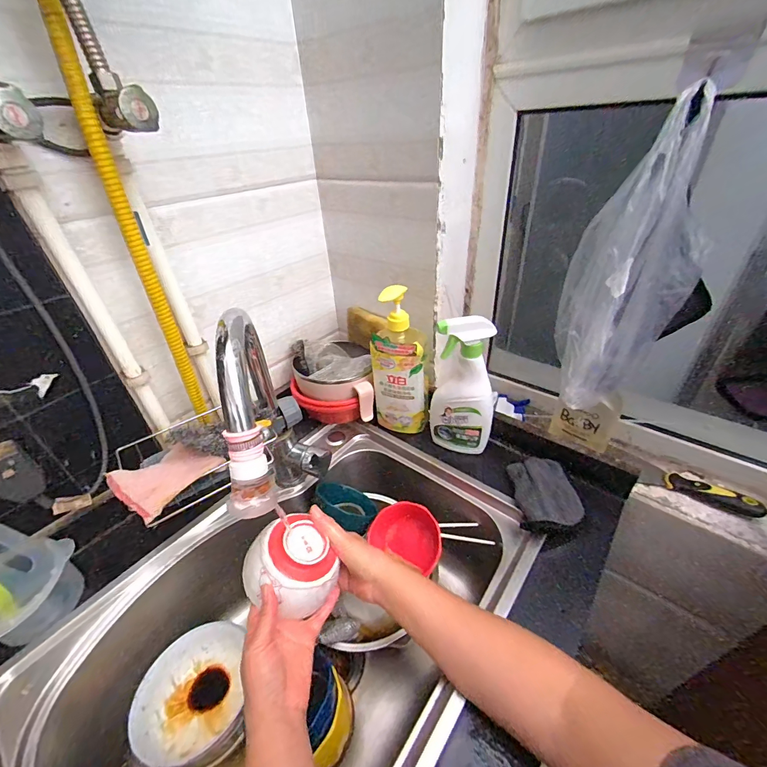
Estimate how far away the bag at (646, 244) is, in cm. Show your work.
Opposite edges: (709, 79), (567, 406)
Real size: about 44.9 cm
Apparent size = sqrt((709 - 567)^2 + (406 - 79)^2) = 357 px
Focal length: about 360 px
Distance from the camera = focal length * real size / apparent size = 360 * 44.9 / 357 = 45.3 cm
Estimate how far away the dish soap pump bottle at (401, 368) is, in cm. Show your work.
Opposite edges: (396, 284), (400, 433)
Real size: about 25.8 cm
Apparent size = sqrt((400 - 396)^2 + (433 - 284)^2) = 149 px
Distance from the camera = focal length * real size / apparent size = 360 * 25.8 / 149 = 62.3 cm
